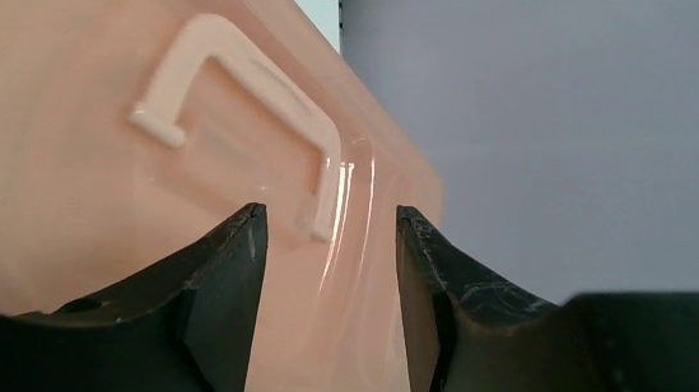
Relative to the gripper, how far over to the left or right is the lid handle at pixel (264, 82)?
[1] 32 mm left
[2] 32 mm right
1

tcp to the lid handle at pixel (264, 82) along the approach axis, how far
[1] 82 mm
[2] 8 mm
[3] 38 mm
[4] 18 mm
1

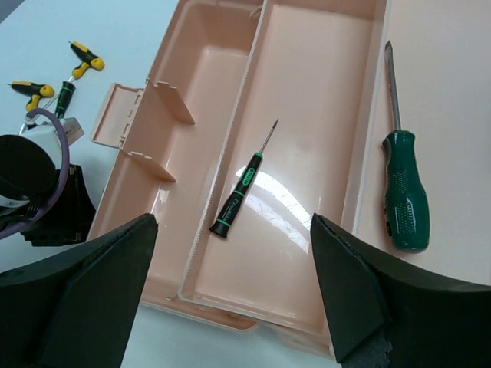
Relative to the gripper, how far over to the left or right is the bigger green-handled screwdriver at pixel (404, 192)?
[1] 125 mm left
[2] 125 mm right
2

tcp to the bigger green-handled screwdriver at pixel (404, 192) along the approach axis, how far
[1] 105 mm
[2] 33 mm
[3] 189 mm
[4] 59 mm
4

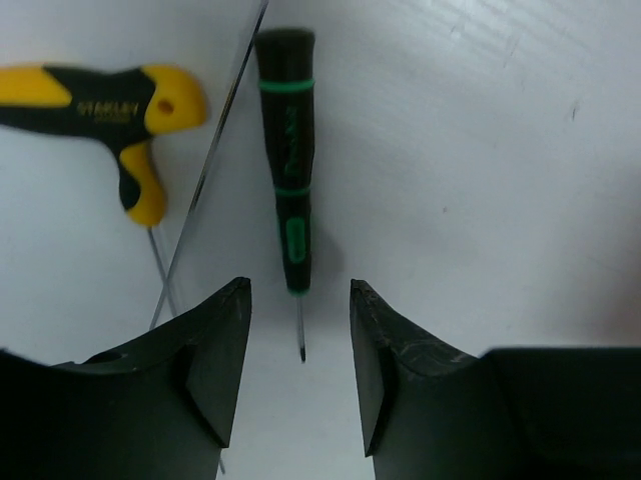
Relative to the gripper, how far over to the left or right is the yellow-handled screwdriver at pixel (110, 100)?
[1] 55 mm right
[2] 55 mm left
2

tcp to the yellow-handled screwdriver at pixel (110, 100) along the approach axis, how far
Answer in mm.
24 mm.

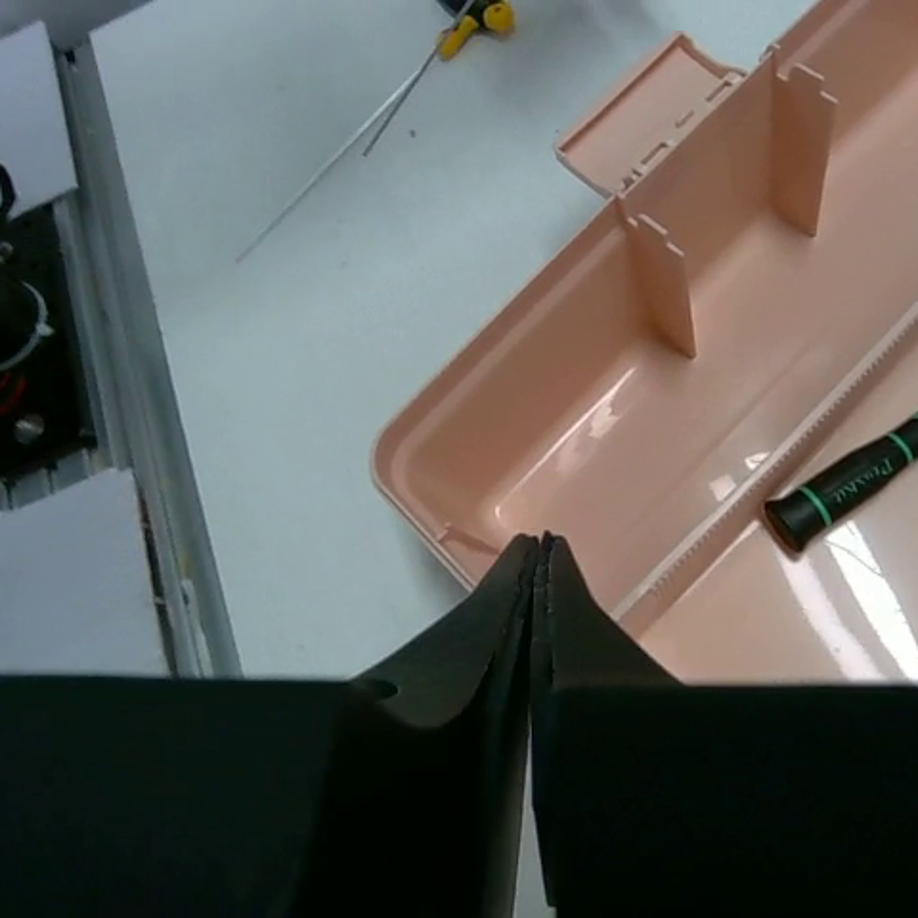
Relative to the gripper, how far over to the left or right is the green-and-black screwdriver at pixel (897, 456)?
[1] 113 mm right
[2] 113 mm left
1

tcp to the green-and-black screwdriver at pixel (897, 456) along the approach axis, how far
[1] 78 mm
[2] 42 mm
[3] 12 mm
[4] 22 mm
1

